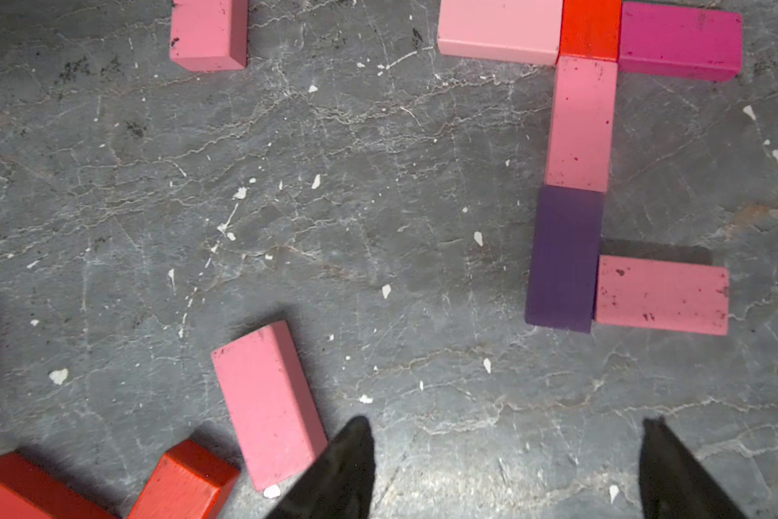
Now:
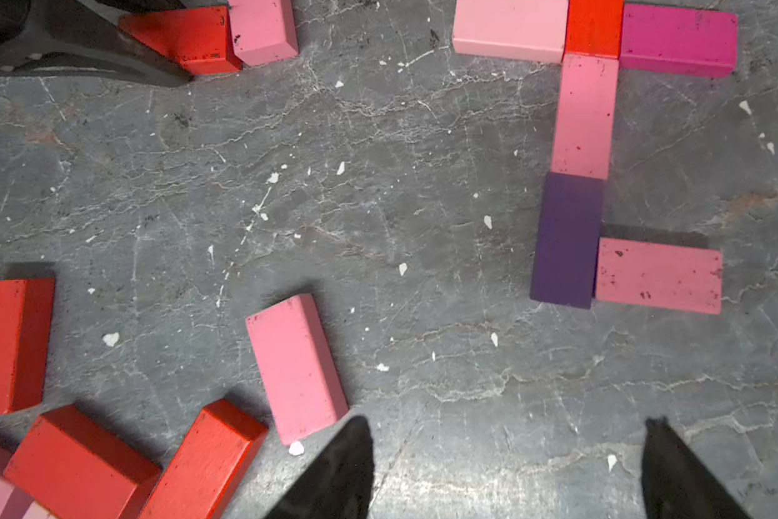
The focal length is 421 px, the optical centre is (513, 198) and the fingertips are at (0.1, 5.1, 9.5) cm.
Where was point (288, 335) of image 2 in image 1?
[259, 369]
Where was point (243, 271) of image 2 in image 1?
[208, 297]
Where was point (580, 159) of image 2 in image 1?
[577, 170]
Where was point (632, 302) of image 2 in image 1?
[635, 325]
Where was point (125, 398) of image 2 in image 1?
[77, 442]
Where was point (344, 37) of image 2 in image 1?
[317, 37]
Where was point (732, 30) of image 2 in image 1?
[736, 30]
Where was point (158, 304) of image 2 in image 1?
[112, 335]
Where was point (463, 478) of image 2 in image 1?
[456, 516]
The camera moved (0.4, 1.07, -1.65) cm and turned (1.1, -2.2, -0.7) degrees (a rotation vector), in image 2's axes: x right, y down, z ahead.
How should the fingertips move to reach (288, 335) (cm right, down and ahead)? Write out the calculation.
Same point in image 1: (259, 369)
Lens distortion: small
Corrected for the turn = (259, 369) rotated by (-1.1, 2.2, 0.7) degrees = (277, 372)
Shift in y = 372 - 335 = 37 px
Pixels from centre = 372 - 198 = 174 px
Depth = (focal length × move down - pixels from centre × move ahead) / shift = (421 × 1.07 - 174 × (-1.65)) / 37 = (450.47 - (-287.1)) / 37 = 737.57 / 37 = 19.9 cm
Right of the camera ≈ -10.6 cm
Down from the camera ≈ 6.0 cm
From the fingertips = (right, down, depth) - fingertips = (-10.6, 6.0, 19.9) - (0.1, 5.1, 9.5) = (-10.7, 0.9, 10.4) cm
Would closing now pinch that exact spot? no
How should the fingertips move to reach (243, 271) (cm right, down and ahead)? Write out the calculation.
Same point in image 1: (208, 297)
Lens distortion: small
Corrected for the turn = (208, 297) rotated by (-1.1, 2.2, 0.7) degrees = (229, 299)
Shift in y = 299 - 271 = 28 px
Pixels from centre = 299 - 198 = 101 px
Depth = (focal length × move down - pixels from centre × move ahead) / shift = (421 × 1.07 - 101 × (-1.65)) / 28 = (450.47 - (-166.65)) / 28 = 617.12 / 28 = 22.0 cm
Right of the camera ≈ -14.1 cm
Down from the camera ≈ 3.5 cm
From the fingertips = (right, down, depth) - fingertips = (-14.1, 3.5, 22.0) - (0.1, 5.1, 9.5) = (-14.2, -1.6, 12.5) cm
Would closing now pinch that exact spot? no
